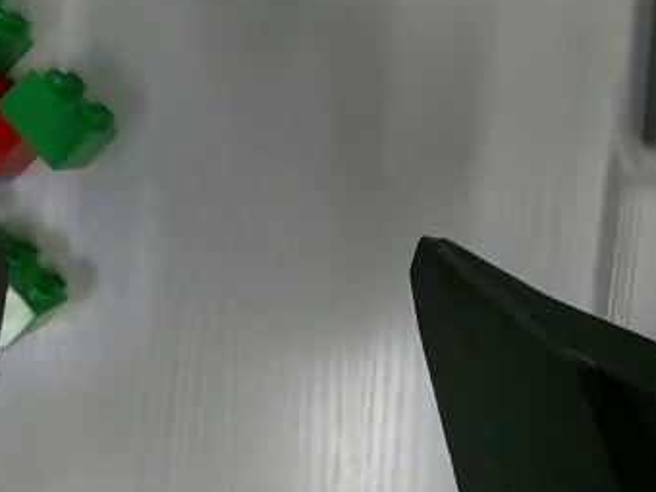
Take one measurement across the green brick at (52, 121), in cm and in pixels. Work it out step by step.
True size: about 2.7 cm
Opposite edges: (27, 144), (84, 94)
Size in pixels = sqrt((84 - 27)^2 + (144 - 94)^2) = 76 px
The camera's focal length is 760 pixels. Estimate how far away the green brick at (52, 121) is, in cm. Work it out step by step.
Distance from the camera = focal length * true size / size in pixels = 760 * 2.7 / 76 = 27.0 cm
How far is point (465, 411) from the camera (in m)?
0.121
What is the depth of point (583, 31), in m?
0.261
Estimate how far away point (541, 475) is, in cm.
9.4
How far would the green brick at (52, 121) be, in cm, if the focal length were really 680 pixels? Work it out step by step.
Distance from the camera = focal length * true size / size in pixels = 680 * 2.7 / 76 = 24.2 cm
